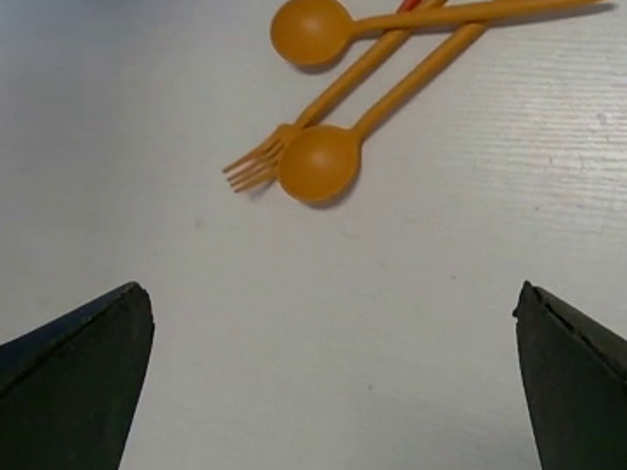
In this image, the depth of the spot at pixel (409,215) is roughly 34.1 cm.
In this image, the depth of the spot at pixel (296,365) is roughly 37.0 cm.
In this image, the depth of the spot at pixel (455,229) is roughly 32.8 cm.
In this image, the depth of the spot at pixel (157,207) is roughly 43.0 cm.
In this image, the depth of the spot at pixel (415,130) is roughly 34.3 cm.
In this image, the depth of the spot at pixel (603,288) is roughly 29.1 cm.
